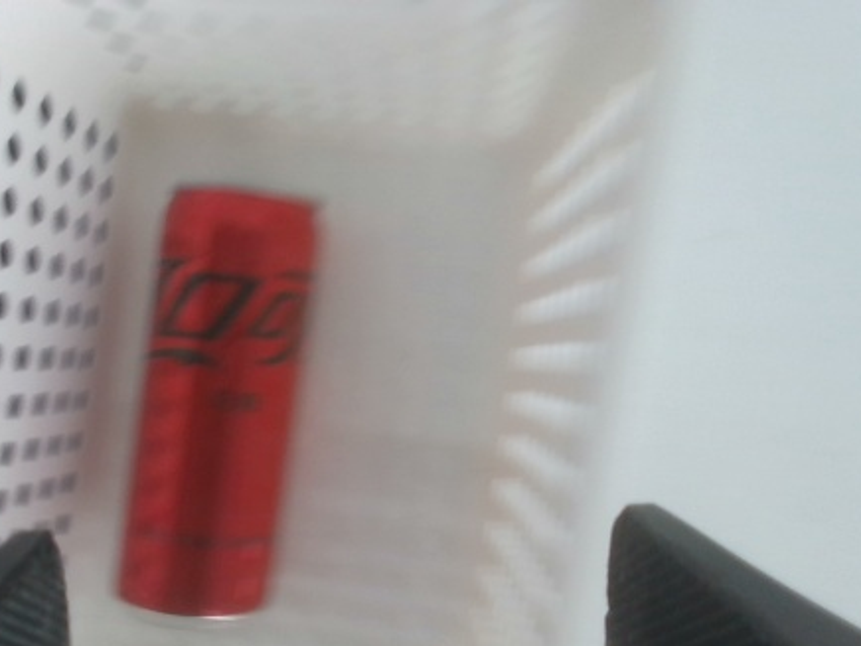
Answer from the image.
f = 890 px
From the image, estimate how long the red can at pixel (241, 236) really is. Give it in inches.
4.8 inches
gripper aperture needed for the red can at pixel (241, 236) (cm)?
4.3 centimetres
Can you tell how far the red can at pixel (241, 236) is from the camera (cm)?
25.4 centimetres
